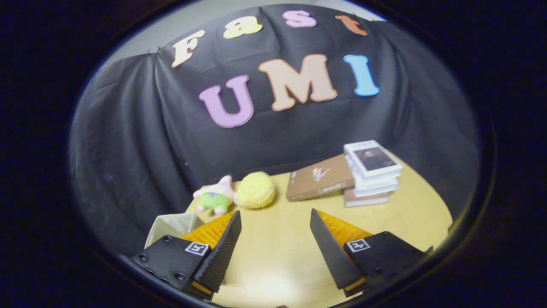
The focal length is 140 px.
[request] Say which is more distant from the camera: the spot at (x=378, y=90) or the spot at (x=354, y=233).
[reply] spot at (x=378, y=90)
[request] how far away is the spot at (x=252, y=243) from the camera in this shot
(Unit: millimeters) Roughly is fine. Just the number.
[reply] 363
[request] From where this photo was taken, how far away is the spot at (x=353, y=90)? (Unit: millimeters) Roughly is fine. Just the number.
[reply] 579
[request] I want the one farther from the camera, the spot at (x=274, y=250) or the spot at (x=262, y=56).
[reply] spot at (x=262, y=56)
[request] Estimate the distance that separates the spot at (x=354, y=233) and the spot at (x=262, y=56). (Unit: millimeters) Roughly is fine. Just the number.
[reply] 800
